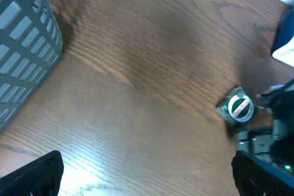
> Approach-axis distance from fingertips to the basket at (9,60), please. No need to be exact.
Roughly 11 centimetres ahead of the tips.
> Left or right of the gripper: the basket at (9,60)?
The answer is left.
